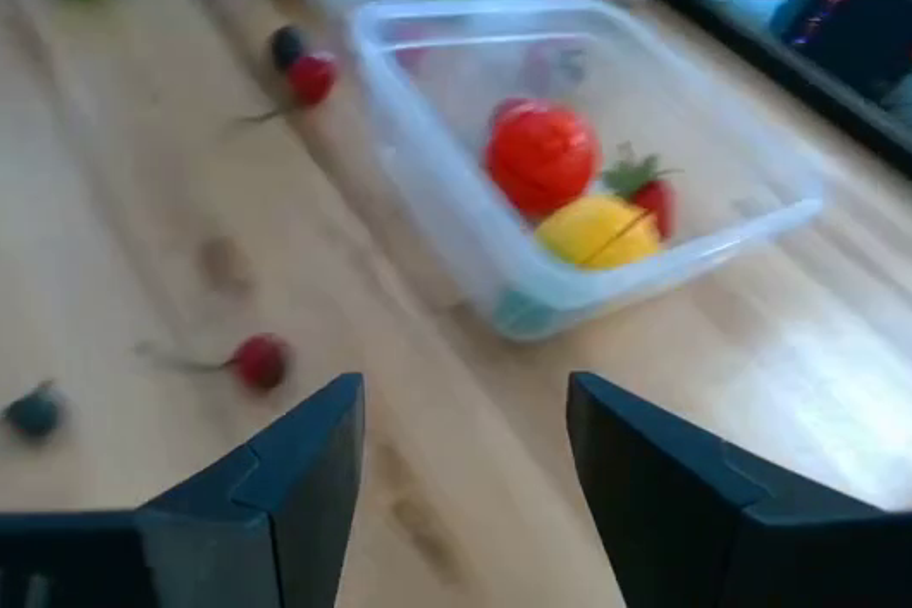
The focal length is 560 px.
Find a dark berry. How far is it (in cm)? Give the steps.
Location: (31, 410)
Edges: (23, 395), (49, 434)
Span in the image = √((49 - 23)² + (434 - 395)²) = 47 px
Actual span ≈ 1.4 cm
Distance = focal length × actual span / span in the image = 560 × 1.4 / 47 = 16.7 cm
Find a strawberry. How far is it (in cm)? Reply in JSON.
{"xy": [651, 195], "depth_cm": 27.6}
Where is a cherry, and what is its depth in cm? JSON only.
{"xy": [258, 360], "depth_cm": 19.6}
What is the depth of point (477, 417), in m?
0.215
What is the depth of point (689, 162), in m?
0.358
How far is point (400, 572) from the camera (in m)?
0.176
